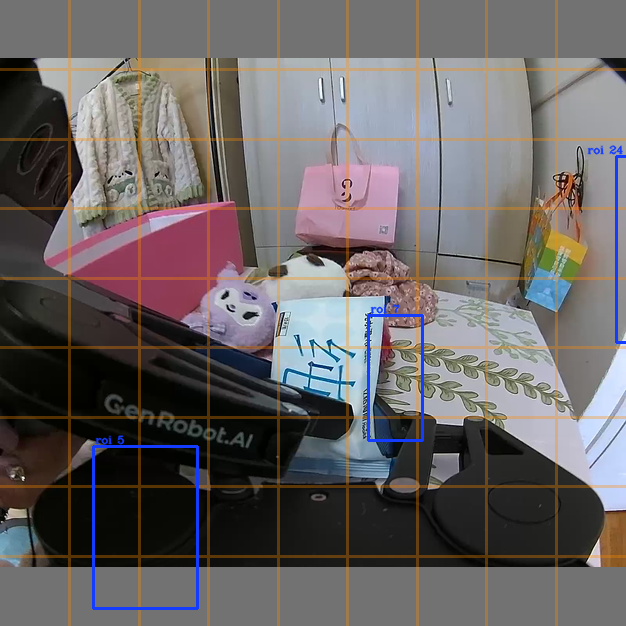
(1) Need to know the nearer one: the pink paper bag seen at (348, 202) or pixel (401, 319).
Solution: pixel (401, 319)
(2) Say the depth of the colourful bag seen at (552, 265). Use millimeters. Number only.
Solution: 487
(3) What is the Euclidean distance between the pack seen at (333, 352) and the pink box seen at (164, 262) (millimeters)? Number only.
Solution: 227
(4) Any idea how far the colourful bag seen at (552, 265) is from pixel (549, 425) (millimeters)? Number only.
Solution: 536
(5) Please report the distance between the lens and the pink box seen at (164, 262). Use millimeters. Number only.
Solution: 274
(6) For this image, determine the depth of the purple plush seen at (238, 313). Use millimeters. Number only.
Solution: 239
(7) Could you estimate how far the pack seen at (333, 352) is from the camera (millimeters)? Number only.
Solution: 153
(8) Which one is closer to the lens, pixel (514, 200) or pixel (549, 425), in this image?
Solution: pixel (549, 425)
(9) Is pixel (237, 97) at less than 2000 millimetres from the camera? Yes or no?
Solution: Yes.
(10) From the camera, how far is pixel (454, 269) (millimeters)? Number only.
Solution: 969
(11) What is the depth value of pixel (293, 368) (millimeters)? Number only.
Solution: 152
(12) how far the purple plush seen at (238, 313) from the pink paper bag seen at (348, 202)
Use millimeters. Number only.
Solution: 727
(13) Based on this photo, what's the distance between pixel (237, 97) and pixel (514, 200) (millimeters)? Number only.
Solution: 1249
